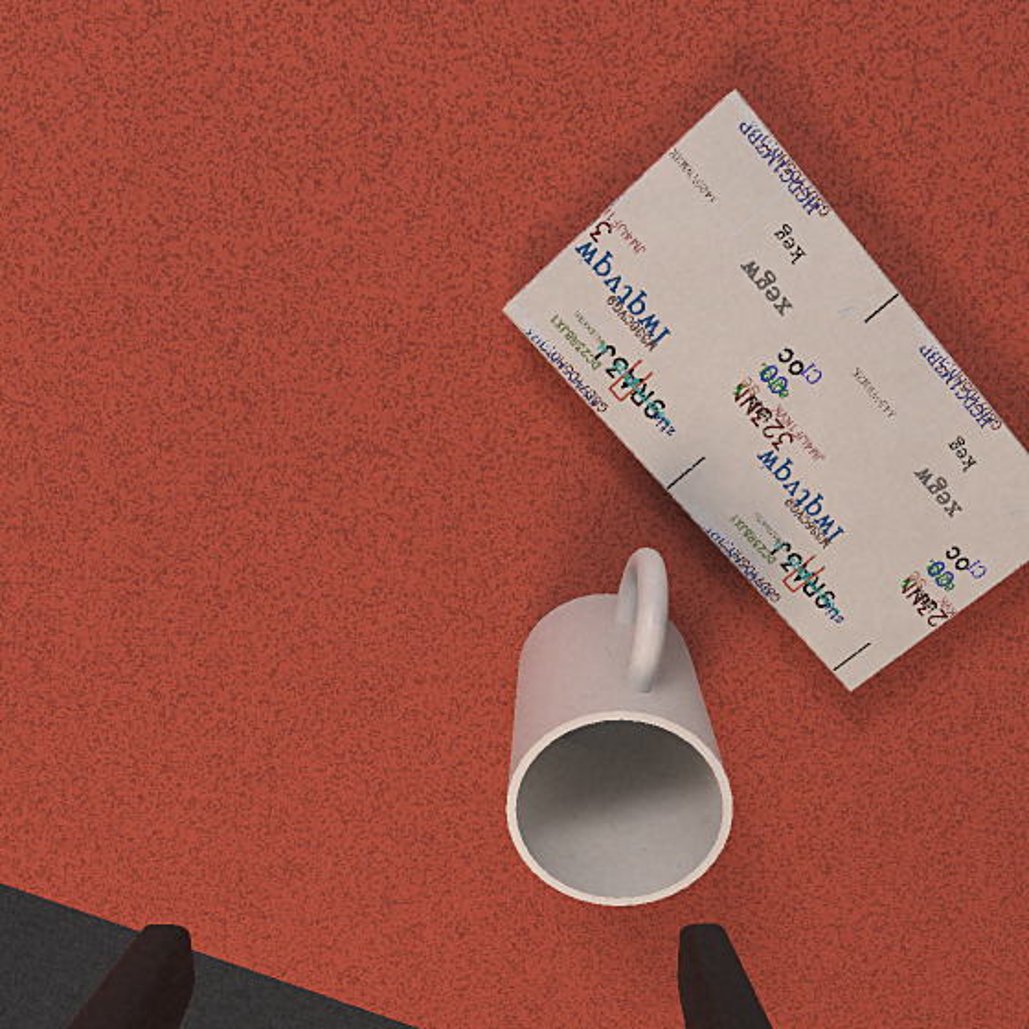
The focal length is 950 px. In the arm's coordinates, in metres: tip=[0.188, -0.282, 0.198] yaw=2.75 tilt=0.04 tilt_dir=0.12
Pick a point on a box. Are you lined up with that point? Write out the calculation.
Box: at (785, 395)
Going straight down, the gripper lands at: (509, 506)
Error right in the picture: about 0.099 m
Error up in the picture: about 0.049 m
Picture right, in the arm's axes = (cos(yaw), sin(yaw)) = (cos(2.75), sin(2.75)) = (-0.924, 0.382)
Picture up, in the arm's axes = (-sin(yaw), cos(yaw)) = (-0.382, -0.924)
Move = error right * picture right + error up * picture up = 0.099 * (-0.924, 0.382) + 0.049 * (-0.382, -0.924) = (-0.110, -0.007) m
New position = tip + move = (0.188, -0.282) + (-0.110, -0.007) = (0.078, -0.289) m
Length of the move = sqrt((-0.110)^2 + (-0.007)^2) = 0.110 m
Lined up (within 0.02 m)? 0.110 >= 0.02, so no
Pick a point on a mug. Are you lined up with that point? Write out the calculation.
Mug: at (614, 778)
Going straight down, the gripper lands at: (509, 506)
Error right in the picture: about 0.044 m
Error up in the picture: about -0.105 m
Picture right, in the arm's axes = (cos(yaw), sin(yaw)) = (cos(2.75), sin(2.75)) = (-0.924, 0.382)
Picture up, in the arm's axes = (-sin(yaw), cos(yaw)) = (-0.382, -0.924)
Move = error right * picture right + error up * picture up = 0.044 * (-0.924, 0.382) + (-0.105) * (-0.382, -0.924) = (-0.001, 0.114) m
New position = tip + move = (0.188, -0.282) + (-0.001, 0.114) = (0.187, -0.168) m
Length of the move = sqrt((-0.001)^2 + 0.114^2) = 0.114 m
Lined up (within 0.02 m)? 0.114 >= 0.02, so no
